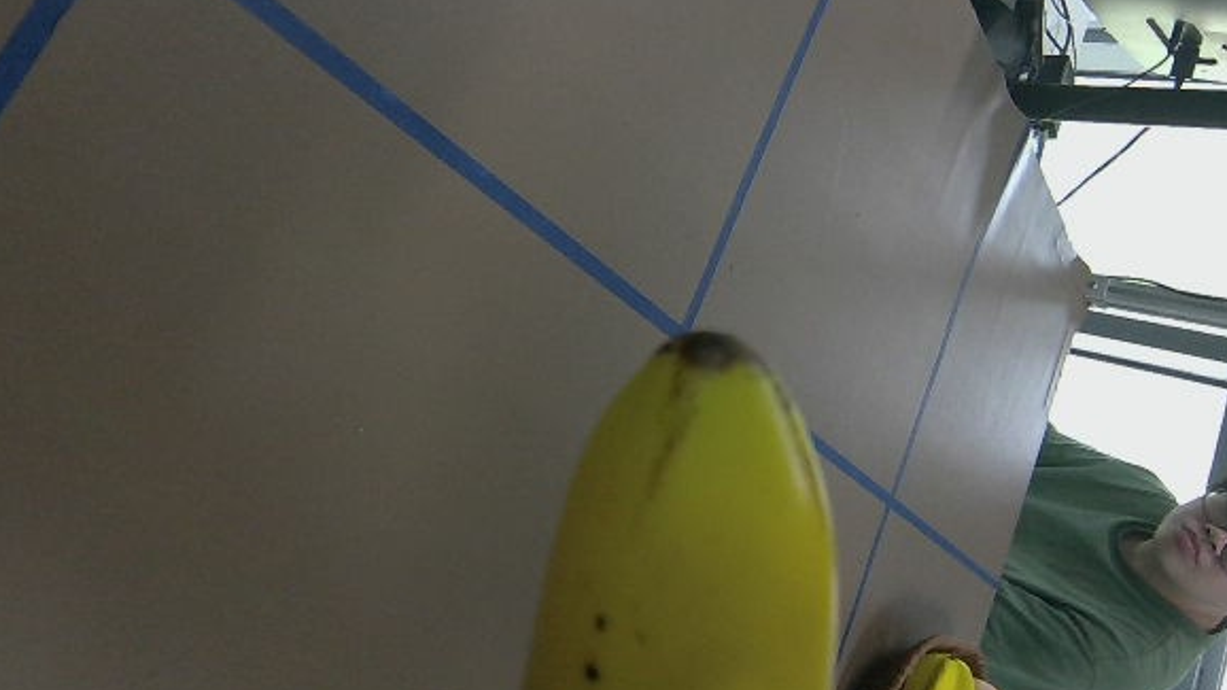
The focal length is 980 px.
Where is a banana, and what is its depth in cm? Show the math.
Position in the image: (686, 604)
Edges: (559, 525), (831, 525)
Size in pixels = 831 − 559 = 272 px
Real size ≈ 3.5 cm
Depth = focal length × real size / size in pixels = 980 × 3.5 / 272 = 12.6 cm
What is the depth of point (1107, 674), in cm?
141.8
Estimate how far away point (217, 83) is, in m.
0.36
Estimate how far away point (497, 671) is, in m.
0.52
